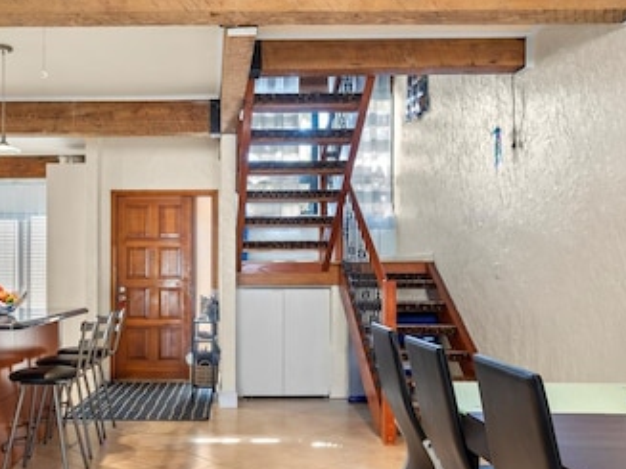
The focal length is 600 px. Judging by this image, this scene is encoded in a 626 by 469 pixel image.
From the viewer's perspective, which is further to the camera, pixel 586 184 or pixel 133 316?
pixel 133 316

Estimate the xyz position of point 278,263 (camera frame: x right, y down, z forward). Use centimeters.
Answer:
(-37, 29, 592)

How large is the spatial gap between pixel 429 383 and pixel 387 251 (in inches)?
218

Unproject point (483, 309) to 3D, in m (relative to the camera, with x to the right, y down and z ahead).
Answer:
(1.29, 0.60, 4.96)

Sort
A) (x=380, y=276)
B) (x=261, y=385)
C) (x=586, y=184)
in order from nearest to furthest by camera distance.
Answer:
(x=586, y=184), (x=380, y=276), (x=261, y=385)

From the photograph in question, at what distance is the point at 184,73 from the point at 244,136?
71cm

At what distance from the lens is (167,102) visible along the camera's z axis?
5.48m

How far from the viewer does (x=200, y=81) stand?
5062 mm

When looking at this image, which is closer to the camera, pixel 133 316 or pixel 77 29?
pixel 77 29

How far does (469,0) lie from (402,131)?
373 cm

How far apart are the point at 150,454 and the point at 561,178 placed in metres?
3.16

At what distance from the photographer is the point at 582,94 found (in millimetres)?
3930

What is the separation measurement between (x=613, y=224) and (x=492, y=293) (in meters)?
1.35

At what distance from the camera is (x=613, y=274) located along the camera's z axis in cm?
356

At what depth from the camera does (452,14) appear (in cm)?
327

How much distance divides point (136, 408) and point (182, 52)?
3044 millimetres

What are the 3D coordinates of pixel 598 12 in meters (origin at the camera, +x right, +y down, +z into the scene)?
(1.40, -1.11, 3.42)

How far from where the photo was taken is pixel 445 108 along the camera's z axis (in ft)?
19.2

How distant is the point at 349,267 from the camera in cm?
565

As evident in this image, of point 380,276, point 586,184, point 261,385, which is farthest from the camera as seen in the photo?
point 261,385

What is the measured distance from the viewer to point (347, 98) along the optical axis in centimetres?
540

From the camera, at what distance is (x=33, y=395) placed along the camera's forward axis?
12.2 ft
